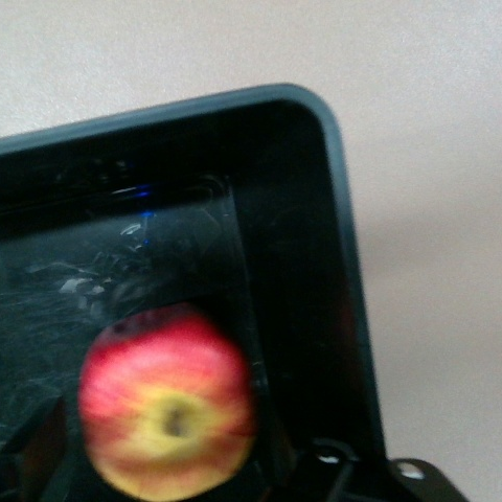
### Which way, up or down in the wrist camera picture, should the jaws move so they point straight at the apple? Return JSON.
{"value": "up"}

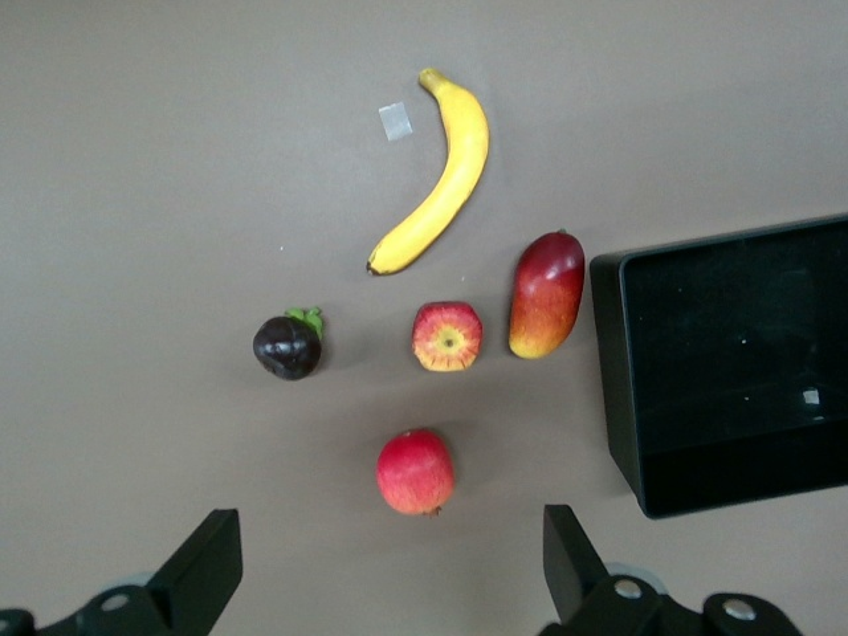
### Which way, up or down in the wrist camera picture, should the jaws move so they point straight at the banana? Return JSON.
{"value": "up"}

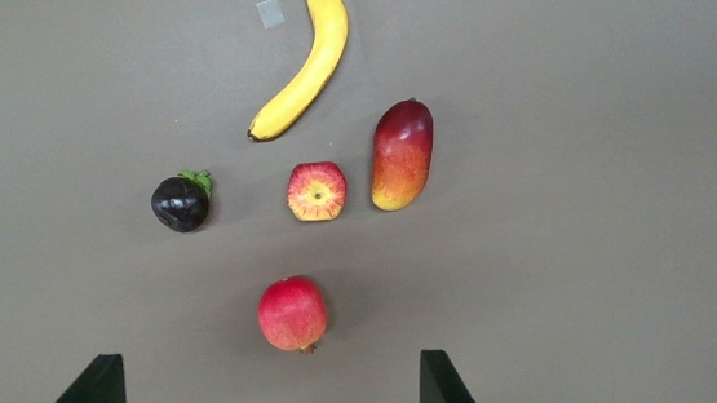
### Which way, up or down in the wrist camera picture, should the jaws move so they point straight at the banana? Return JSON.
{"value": "up"}

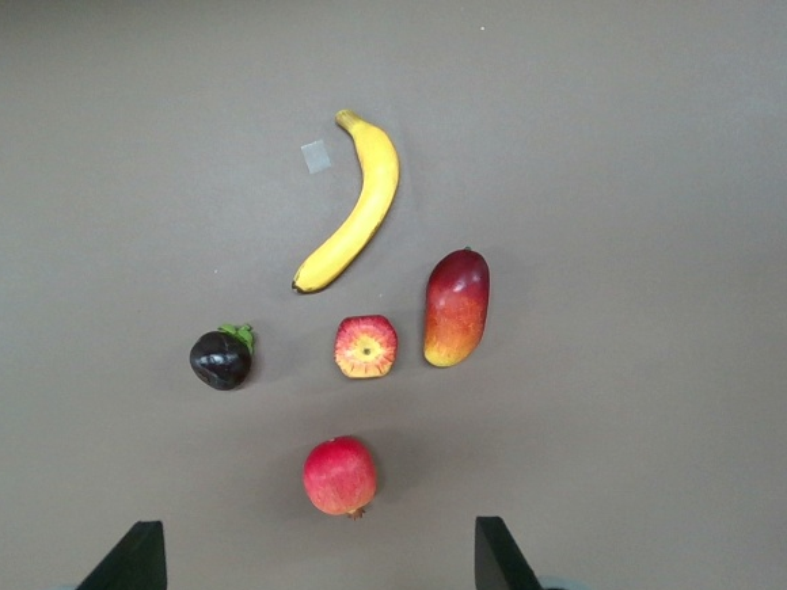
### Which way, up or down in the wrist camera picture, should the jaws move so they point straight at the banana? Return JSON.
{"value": "up"}

